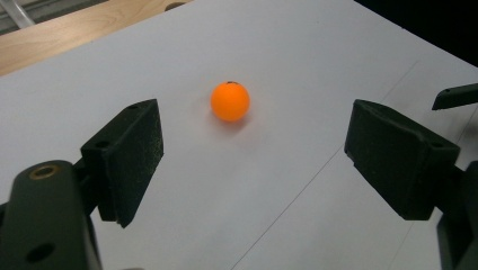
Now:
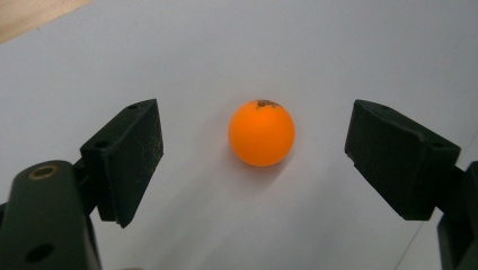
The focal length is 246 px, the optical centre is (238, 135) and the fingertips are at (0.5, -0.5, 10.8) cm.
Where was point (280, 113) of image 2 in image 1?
[240, 88]
